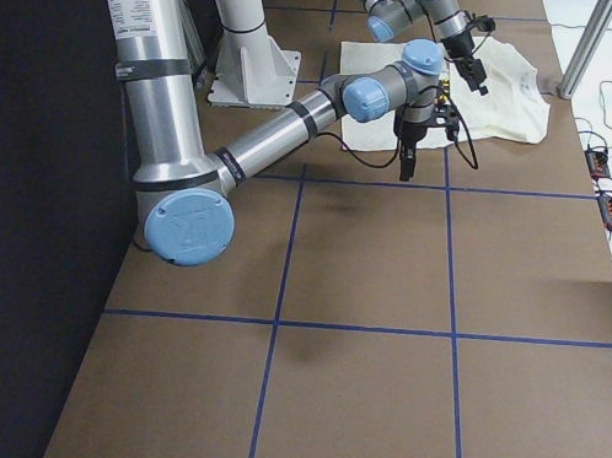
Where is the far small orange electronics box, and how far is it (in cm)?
(596, 160), 138.0 cm
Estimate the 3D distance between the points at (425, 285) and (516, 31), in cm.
106.5
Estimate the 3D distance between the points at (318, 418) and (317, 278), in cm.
30.5
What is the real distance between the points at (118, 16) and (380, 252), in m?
0.75
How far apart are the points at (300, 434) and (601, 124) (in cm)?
131.7
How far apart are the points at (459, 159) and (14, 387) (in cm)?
112.6
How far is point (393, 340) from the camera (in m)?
1.00
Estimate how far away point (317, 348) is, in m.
0.99
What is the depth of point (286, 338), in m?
1.00
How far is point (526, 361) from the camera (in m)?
0.97
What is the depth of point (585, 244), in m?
1.14
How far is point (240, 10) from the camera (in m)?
1.22
